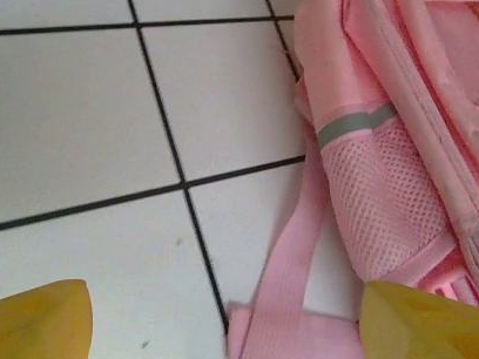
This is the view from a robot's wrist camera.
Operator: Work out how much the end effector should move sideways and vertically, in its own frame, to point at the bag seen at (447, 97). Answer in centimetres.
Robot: 12.4 to the right, 2.2 down
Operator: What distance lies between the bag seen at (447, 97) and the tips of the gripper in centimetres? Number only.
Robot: 20.9
